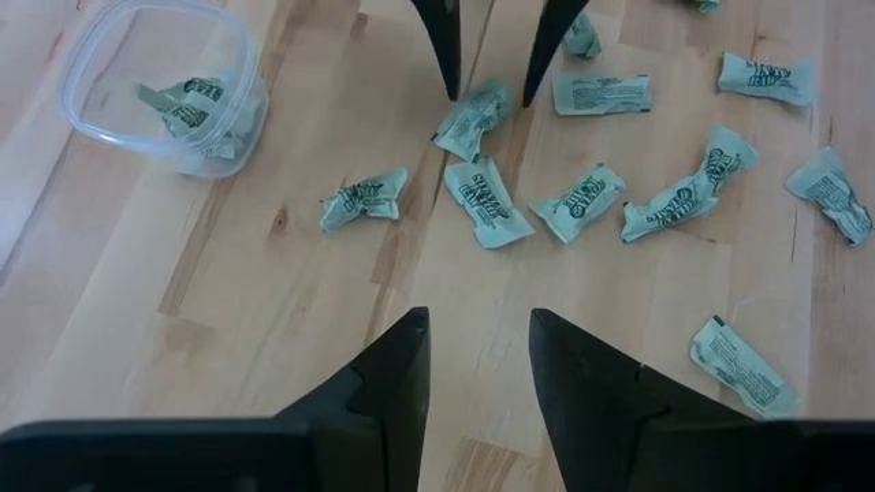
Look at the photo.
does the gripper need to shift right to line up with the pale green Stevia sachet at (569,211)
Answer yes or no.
yes
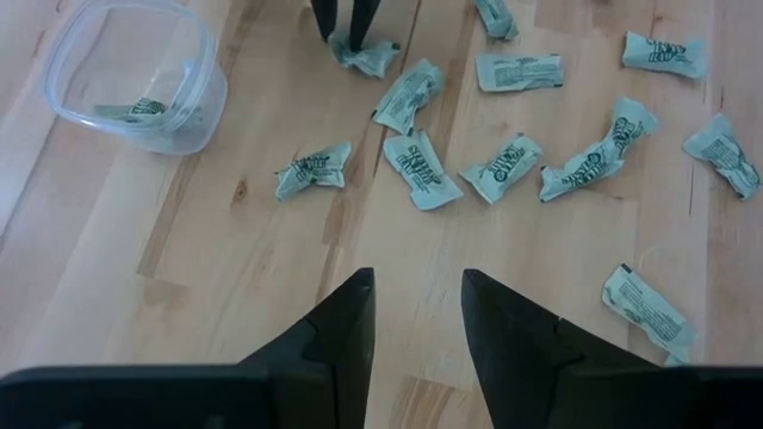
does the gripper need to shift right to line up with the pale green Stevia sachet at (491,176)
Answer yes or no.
yes
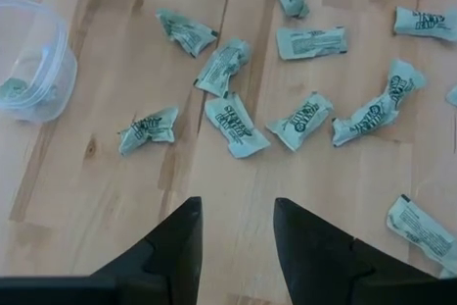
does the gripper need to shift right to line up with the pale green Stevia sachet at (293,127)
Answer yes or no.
yes
